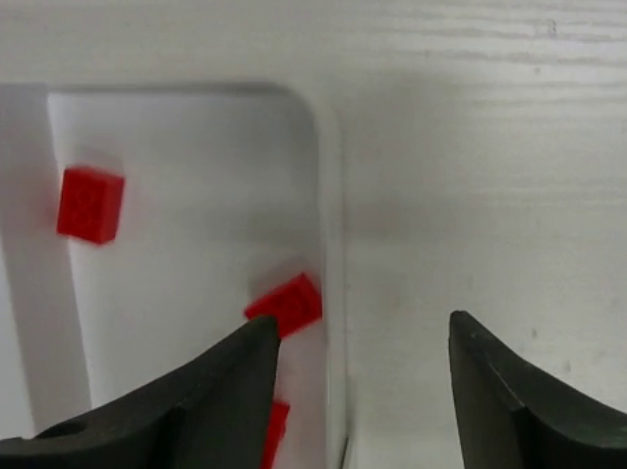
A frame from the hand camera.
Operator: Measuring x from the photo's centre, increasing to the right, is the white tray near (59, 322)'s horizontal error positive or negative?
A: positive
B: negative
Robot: B
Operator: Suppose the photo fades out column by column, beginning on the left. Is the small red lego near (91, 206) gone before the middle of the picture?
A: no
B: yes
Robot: B
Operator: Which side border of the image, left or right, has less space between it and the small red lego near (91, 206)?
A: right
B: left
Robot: B
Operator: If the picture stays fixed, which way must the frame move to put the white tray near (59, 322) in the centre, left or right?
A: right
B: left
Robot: B
